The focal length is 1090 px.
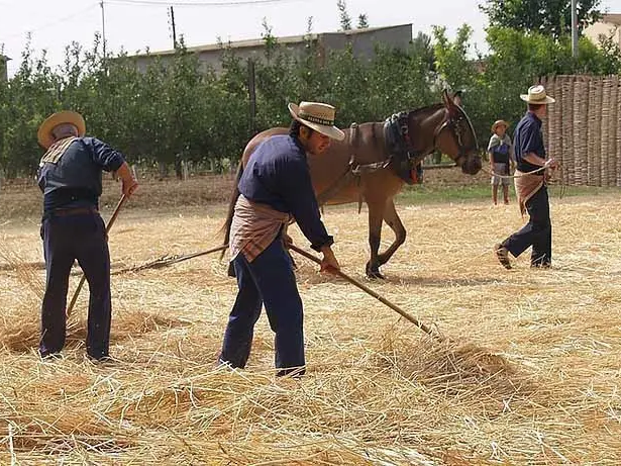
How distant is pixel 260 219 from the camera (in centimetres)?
660

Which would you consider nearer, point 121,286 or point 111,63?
point 121,286

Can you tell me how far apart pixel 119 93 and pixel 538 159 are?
17.2m

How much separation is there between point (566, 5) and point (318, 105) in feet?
159

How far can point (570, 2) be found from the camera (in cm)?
5233

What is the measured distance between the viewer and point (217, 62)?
47474 mm

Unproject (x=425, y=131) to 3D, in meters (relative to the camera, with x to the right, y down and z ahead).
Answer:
(1.25, -1.10, 11.83)

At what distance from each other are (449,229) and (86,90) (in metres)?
14.4

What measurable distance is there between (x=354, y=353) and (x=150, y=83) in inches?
830

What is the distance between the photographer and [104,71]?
28.8 m

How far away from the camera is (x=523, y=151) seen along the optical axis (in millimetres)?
11559

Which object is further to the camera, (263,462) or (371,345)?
(371,345)

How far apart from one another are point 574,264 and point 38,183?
20.9 ft

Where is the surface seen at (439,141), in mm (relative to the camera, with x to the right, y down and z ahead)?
(1406, -1000, 11850)

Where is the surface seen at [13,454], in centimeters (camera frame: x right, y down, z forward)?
(-132, 99, 485)

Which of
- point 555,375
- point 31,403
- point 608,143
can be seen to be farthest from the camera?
point 608,143

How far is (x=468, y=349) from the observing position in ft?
21.9

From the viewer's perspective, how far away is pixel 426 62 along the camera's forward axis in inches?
1290

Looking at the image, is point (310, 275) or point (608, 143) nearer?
point (310, 275)

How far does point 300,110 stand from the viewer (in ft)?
21.4

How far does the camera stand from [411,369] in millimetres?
6499

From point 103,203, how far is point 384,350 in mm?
17661

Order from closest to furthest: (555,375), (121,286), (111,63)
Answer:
(555,375), (121,286), (111,63)
